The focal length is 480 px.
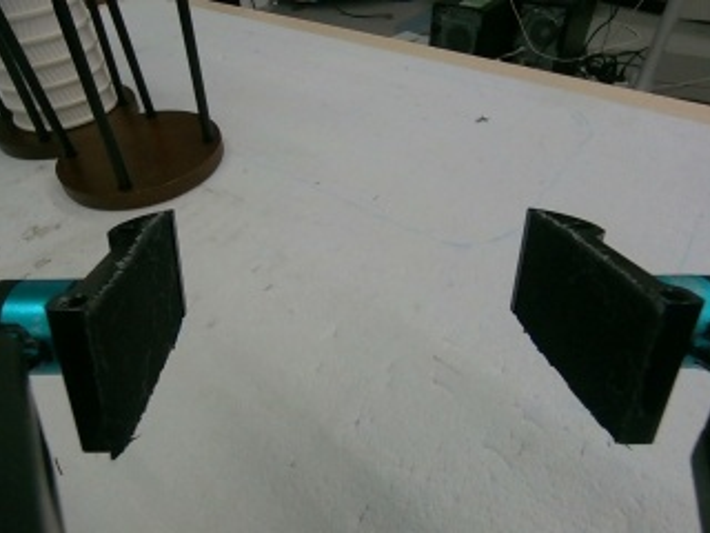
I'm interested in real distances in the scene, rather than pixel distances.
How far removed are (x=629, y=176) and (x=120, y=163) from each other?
0.952 feet

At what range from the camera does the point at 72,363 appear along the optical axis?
68 mm

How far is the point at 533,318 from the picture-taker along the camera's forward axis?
0.375ft

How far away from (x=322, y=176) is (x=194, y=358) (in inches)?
5.65

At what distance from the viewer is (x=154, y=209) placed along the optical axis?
0.902 feet

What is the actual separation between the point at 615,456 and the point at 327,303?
0.12m

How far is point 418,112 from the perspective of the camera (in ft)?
1.16

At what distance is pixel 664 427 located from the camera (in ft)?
0.59

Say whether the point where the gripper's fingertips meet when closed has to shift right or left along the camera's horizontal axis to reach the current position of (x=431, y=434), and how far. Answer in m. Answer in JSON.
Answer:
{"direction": "right", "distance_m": 0.029}

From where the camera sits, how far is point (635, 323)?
81 mm

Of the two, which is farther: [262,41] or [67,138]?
[262,41]

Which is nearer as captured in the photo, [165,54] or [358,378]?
[358,378]

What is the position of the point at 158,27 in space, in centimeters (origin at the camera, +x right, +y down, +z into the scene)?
(-21.9, -26.6, 51.6)

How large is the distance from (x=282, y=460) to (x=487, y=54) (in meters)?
1.61

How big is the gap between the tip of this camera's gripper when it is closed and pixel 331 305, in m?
0.11

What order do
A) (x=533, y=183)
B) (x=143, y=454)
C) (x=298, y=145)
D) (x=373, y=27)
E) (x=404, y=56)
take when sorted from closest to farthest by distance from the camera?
(x=143, y=454) < (x=533, y=183) < (x=298, y=145) < (x=404, y=56) < (x=373, y=27)

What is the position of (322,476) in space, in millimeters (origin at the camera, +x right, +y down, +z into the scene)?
(-11, 72, 165)

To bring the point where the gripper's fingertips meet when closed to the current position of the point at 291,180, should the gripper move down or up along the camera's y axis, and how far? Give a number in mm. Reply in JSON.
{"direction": "up", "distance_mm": 59}

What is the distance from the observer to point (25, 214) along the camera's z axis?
10.78 inches

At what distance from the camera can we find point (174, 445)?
172 millimetres

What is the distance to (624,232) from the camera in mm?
256

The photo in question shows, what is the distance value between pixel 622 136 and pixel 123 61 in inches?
16.93

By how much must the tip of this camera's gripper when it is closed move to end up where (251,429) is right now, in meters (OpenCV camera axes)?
(-0.037, 0.054, 0.064)

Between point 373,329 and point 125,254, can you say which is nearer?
point 125,254

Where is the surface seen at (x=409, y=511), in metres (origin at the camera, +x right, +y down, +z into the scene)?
(0.017, 0.079, 0.157)

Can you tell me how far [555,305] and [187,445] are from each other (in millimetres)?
136

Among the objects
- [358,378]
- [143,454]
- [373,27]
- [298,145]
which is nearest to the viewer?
[143,454]
